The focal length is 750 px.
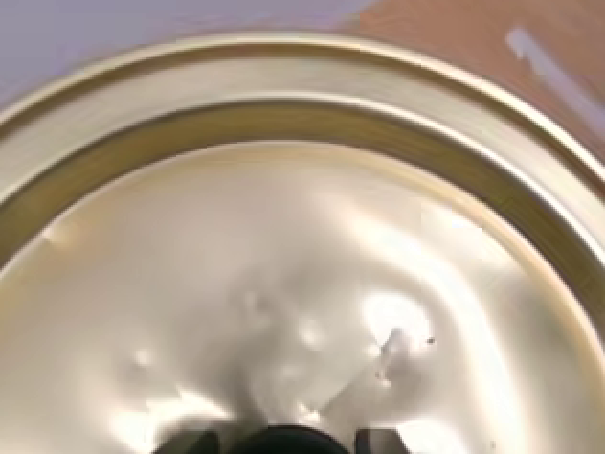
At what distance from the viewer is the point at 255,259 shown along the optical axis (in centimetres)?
16.0

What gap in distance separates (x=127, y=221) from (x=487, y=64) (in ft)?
0.87

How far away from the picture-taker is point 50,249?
0.16 m

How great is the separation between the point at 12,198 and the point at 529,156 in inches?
4.18

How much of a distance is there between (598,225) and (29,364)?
121 millimetres

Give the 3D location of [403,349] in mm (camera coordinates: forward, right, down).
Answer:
(155, 21, 26)

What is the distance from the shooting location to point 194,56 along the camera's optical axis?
0.529 feet

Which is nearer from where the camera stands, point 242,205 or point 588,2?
point 242,205

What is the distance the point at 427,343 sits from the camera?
0.15 meters

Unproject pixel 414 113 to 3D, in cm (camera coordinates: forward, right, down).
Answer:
(15.5, 2.3, -2.3)

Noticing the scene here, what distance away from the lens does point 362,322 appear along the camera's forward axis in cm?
15.7

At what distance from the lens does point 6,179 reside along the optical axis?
15.7cm

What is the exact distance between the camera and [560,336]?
0.15 m

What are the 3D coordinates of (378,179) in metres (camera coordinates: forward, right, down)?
(0.163, 0.017, -0.010)

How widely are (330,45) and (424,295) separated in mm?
56

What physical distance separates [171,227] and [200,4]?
0.833 ft

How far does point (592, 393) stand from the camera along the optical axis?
0.15 meters

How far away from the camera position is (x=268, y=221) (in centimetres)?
16.2

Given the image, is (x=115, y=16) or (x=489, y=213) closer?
(x=489, y=213)

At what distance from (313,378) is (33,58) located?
0.940 ft
